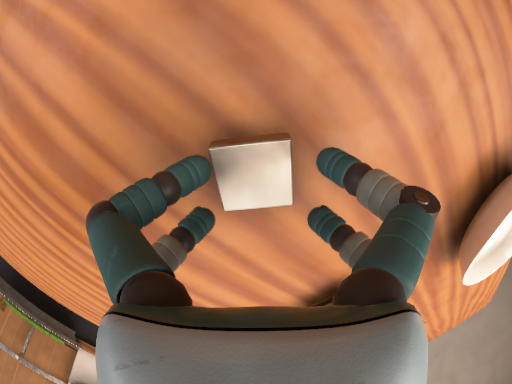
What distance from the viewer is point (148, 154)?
0.457 ft

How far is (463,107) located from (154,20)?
22.7cm

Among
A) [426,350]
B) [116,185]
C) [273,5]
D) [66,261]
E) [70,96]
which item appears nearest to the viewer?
[426,350]

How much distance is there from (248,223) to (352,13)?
16.6cm

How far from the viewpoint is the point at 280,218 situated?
17.2cm

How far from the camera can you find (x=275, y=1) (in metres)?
0.086

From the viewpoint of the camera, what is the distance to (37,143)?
5.00 inches

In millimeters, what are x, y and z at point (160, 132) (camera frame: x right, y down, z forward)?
(-62, -39, 130)

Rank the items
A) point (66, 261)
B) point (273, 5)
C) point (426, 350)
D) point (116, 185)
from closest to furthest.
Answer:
1. point (426, 350)
2. point (273, 5)
3. point (116, 185)
4. point (66, 261)

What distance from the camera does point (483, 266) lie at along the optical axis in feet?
0.602

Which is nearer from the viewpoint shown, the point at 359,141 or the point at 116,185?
the point at 359,141

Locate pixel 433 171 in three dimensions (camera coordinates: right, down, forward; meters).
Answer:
(0.152, -0.018, 0.144)

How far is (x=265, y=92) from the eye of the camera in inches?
4.61

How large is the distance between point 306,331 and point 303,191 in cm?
13.1

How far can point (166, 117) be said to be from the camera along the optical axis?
0.125 metres

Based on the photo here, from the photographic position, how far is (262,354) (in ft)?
0.087

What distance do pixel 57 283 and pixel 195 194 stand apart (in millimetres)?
436

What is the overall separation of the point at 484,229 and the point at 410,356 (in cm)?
22.9

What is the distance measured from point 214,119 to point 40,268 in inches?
18.79

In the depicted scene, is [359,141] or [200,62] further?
[359,141]

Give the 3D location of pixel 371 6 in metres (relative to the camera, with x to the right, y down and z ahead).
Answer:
(0.067, -0.107, 0.082)

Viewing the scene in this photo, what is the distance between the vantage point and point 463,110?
11.0 centimetres

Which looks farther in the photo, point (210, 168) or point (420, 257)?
point (210, 168)
